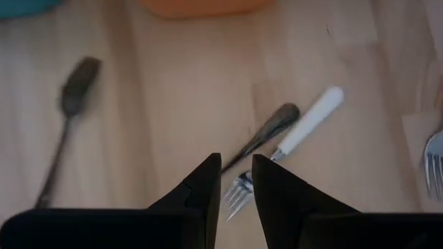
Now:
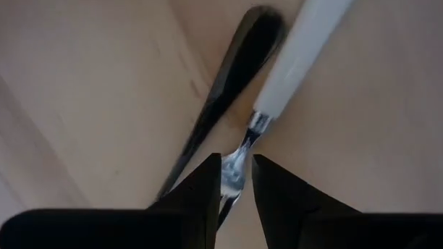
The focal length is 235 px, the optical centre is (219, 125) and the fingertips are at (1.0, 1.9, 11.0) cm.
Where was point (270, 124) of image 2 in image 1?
[282, 156]
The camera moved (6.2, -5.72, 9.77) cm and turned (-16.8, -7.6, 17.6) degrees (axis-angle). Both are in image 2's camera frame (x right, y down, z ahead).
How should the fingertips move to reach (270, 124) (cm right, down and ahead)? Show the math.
Match in image 1: (282, 156)
Lens distortion: small
Corrected for the turn = (282, 156) rotated by (16.8, 7.6, -17.6) degrees = (314, 60)
Shift in y = 60 - 124 = -64 px
Pixels from centre = 60 - 125 = -65 px
Depth = (focal length * move down - pixels from centre * move ahead) / shift = (235 * (-5.72) - (-65) * 9.77) / (-64) = (-1344.2 - (-635.05)) / (-64) = -709.15 / (-64) = 11.1 cm
Right of the camera = (x - centre x) * depth / focal length = (270 - 219) * 11.1 / 235 = 2.4 cm
Down from the camera = (y - centre y) * depth / focal length = (124 - 125) * 11.1 / 235 = 0.0 cm
From the fingertips = (right, down, depth) - fingertips = (2.4, 0.0, 11.1) - (1.0, 1.9, 11.0) = (1.4, -1.9, 0.1) cm
Would the fingertips close on that exact spot? no
